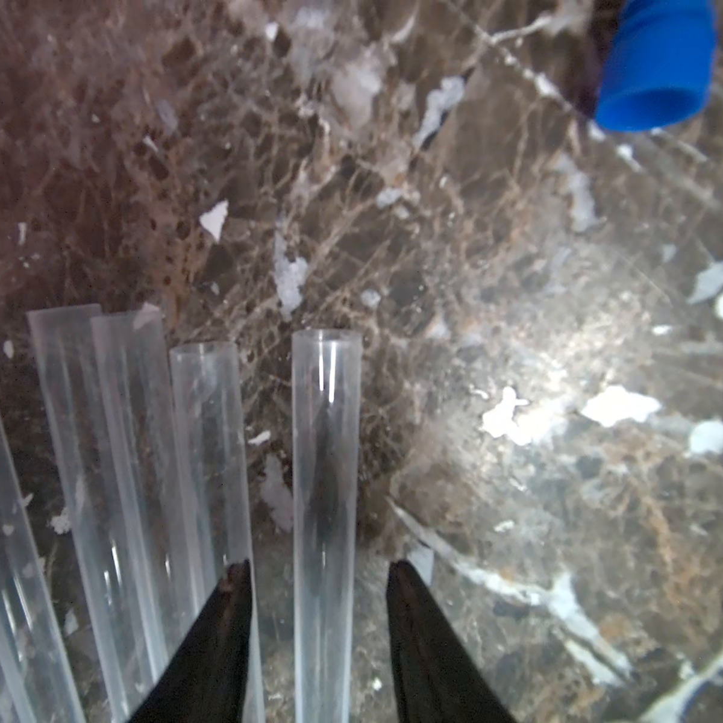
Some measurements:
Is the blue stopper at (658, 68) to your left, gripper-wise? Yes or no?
no
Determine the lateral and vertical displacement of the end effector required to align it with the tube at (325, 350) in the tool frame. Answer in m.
0.003 m right, then 0.045 m up
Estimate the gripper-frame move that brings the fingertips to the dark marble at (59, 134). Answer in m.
0.060 m left, then 0.088 m up, then 0.045 m forward
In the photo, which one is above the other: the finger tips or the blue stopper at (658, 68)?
the blue stopper at (658, 68)
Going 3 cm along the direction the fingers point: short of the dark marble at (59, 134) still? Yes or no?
yes
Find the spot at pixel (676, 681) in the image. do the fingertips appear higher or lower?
higher
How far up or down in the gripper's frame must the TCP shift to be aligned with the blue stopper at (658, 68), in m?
0.097 m up
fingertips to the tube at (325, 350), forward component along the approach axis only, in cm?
approx. 2.4 cm
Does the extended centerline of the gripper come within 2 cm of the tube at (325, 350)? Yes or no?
no
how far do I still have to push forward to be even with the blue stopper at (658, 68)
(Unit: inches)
approx. 0.7 in
